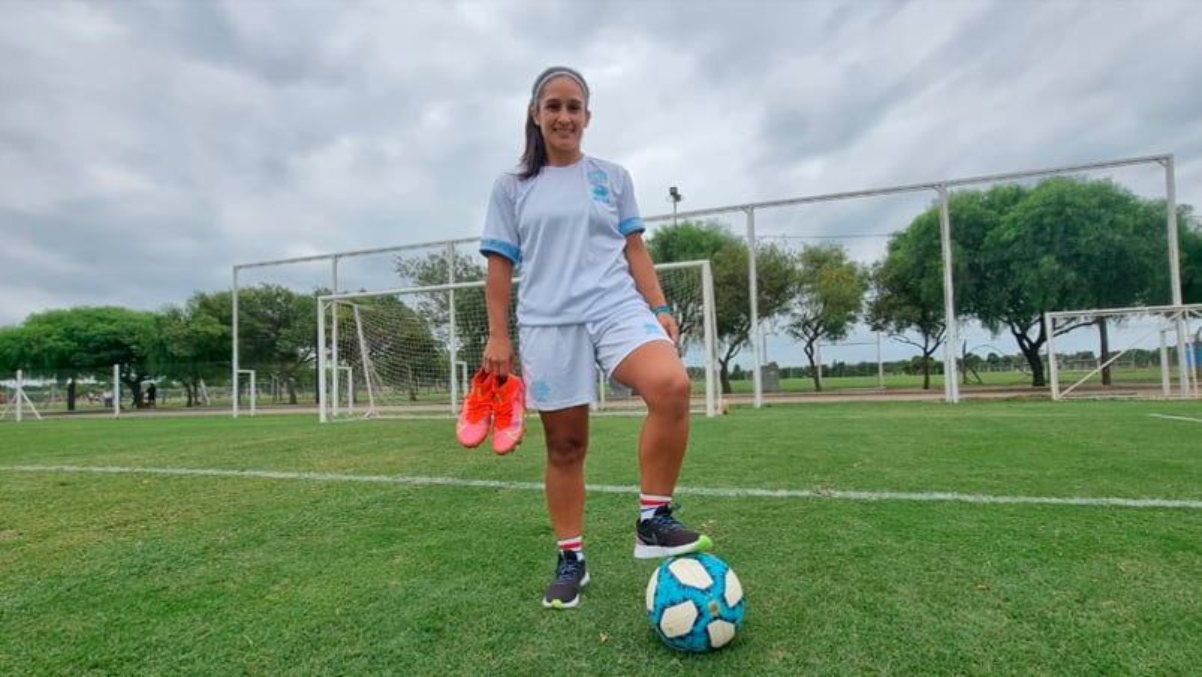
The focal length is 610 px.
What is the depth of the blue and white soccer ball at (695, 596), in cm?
161.8
